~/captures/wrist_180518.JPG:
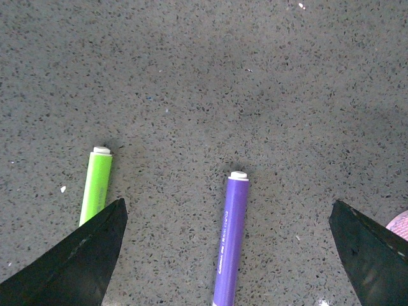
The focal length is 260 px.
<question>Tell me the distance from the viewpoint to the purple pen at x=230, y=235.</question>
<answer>Roughly 0.182 meters.</answer>
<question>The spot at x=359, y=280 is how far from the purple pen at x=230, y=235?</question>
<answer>Roughly 0.104 meters.</answer>
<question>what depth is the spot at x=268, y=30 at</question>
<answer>Roughly 0.200 meters.</answer>
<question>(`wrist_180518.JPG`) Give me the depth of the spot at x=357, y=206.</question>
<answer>Roughly 0.192 meters.</answer>
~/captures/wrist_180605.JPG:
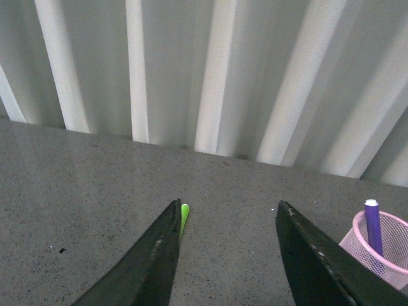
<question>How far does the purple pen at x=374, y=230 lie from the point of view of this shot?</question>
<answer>Roughly 0.324 meters.</answer>
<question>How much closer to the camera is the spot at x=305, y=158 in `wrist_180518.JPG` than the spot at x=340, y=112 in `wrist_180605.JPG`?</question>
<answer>0.338 meters.</answer>
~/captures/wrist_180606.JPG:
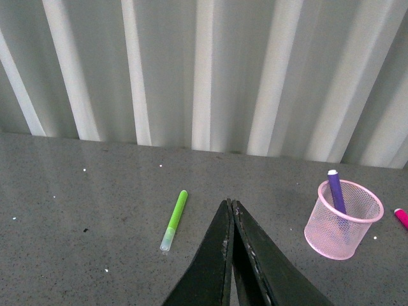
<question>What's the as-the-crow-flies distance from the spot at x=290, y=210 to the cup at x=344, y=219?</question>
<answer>Roughly 0.140 meters.</answer>
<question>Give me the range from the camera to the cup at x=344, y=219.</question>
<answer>Roughly 0.351 meters.</answer>
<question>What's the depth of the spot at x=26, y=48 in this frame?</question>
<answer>Roughly 0.560 meters.</answer>
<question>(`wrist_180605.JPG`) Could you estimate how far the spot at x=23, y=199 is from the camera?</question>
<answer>Roughly 0.403 meters.</answer>
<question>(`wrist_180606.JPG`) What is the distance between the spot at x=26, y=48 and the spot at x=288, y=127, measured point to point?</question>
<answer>Roughly 0.626 meters.</answer>
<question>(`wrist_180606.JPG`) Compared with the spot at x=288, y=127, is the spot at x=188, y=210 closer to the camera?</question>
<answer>Yes.</answer>
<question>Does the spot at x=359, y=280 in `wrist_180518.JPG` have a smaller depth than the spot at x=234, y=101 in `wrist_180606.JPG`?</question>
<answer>Yes.</answer>
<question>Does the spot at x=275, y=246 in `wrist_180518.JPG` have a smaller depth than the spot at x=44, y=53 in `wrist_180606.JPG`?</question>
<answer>Yes.</answer>
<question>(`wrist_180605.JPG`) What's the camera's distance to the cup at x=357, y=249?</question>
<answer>Roughly 0.302 meters.</answer>
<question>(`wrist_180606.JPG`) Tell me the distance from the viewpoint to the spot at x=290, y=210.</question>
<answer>Roughly 0.487 meters.</answer>
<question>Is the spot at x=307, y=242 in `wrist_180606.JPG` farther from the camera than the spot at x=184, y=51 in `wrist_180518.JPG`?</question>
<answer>Yes.</answer>
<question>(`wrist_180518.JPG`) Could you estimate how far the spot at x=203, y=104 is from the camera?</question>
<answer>Roughly 0.196 meters.</answer>
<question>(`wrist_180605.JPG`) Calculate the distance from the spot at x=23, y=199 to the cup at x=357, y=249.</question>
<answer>Roughly 0.484 meters.</answer>
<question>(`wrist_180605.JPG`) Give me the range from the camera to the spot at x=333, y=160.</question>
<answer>Roughly 0.578 meters.</answer>
